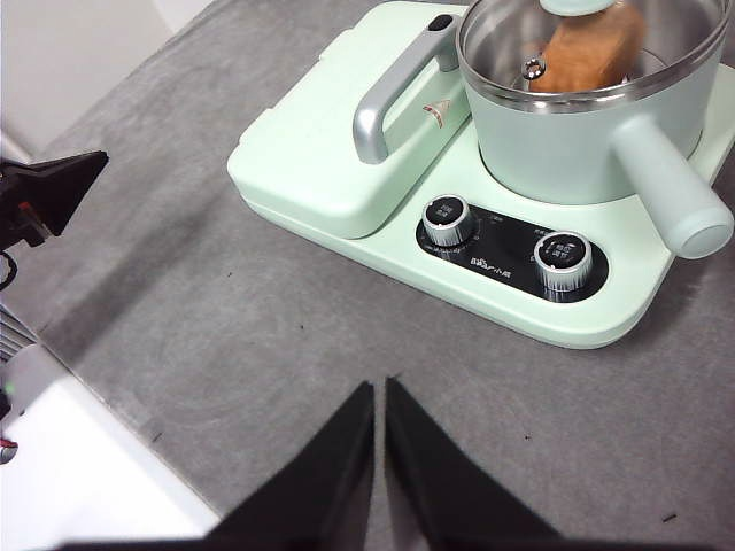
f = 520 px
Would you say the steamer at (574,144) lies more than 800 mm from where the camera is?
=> nope
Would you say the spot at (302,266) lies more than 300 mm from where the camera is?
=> yep
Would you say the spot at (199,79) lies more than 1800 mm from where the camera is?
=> nope
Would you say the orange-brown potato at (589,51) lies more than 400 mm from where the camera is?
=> nope
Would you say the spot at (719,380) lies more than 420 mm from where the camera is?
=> nope
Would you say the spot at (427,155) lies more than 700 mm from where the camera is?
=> nope
